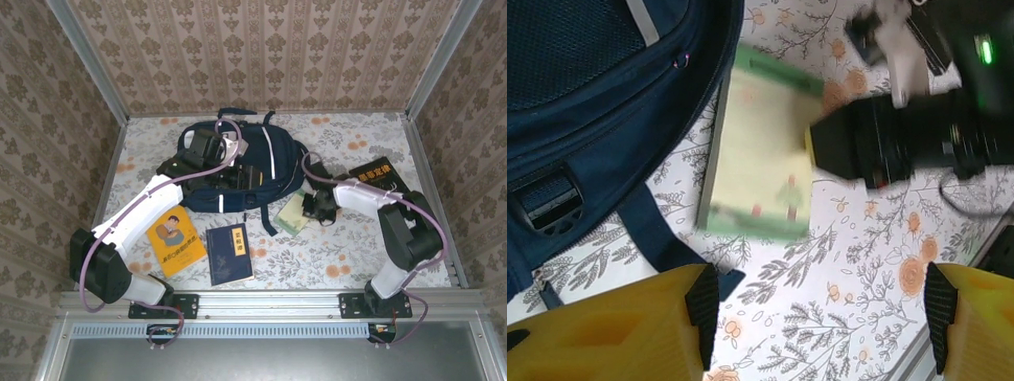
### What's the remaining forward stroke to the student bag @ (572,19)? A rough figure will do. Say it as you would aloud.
Twelve centimetres

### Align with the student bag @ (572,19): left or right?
Left

